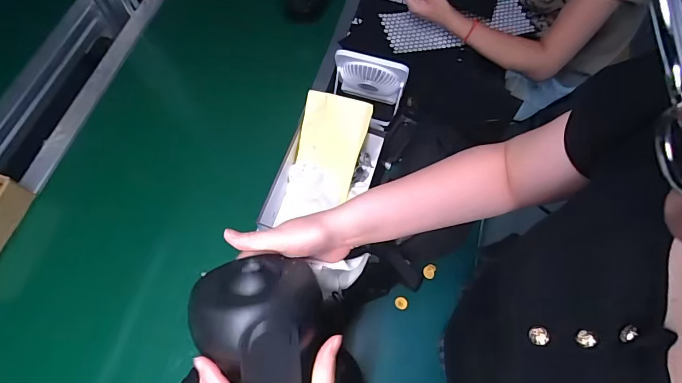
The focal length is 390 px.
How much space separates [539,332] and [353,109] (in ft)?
1.529

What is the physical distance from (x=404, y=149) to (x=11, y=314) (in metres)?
0.760

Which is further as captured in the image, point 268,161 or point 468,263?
point 268,161

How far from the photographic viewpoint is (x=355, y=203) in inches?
15.67

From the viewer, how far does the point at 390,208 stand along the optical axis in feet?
1.303

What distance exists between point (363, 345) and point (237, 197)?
681mm

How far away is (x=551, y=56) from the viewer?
0.781m

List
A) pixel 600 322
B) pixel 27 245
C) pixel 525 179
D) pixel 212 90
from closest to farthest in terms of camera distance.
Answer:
pixel 600 322, pixel 525 179, pixel 27 245, pixel 212 90

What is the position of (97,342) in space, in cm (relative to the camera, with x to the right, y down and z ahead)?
(-47.6, 29.7, 77.3)

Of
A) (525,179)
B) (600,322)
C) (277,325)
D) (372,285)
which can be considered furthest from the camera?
(372,285)

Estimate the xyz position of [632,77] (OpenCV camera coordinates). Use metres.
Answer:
(0.199, -0.078, 0.269)

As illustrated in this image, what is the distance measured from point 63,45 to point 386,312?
0.931 m

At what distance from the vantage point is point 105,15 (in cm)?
87.4

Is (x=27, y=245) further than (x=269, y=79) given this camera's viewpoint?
No

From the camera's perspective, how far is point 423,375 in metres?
0.607

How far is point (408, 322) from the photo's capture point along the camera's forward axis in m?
0.646

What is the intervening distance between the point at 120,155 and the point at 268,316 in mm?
850

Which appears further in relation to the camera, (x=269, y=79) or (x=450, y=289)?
(x=269, y=79)

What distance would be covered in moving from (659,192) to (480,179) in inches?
7.52

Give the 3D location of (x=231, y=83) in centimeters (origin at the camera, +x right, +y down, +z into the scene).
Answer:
(-31.4, -30.7, 112.7)

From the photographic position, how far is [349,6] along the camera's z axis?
2.990ft

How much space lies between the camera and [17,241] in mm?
713

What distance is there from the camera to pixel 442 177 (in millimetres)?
410
